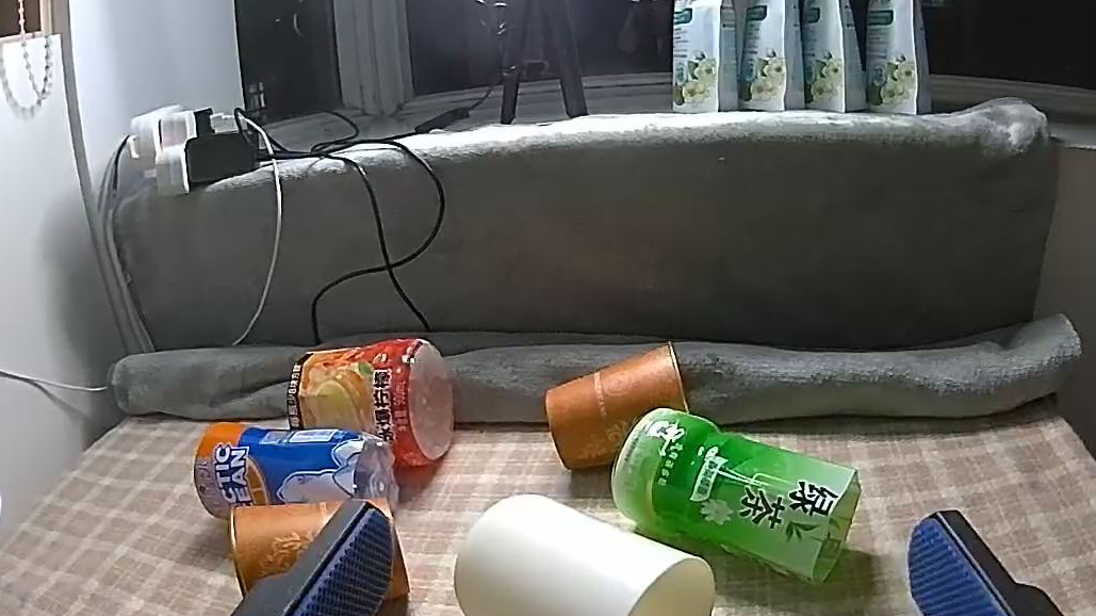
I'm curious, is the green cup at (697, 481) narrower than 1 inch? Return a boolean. false
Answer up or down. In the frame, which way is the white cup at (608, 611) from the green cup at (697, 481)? down
